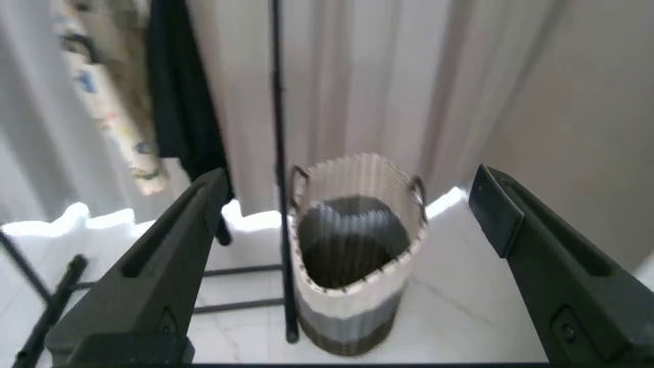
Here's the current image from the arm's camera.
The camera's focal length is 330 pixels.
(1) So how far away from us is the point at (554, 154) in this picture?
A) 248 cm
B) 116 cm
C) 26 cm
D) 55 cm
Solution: B
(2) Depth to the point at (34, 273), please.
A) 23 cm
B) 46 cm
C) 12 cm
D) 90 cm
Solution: D
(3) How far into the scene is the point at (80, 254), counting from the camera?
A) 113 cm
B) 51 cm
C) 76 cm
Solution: A
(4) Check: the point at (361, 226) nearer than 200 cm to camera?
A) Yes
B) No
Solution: A
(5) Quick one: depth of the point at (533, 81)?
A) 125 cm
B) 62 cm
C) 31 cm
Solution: A
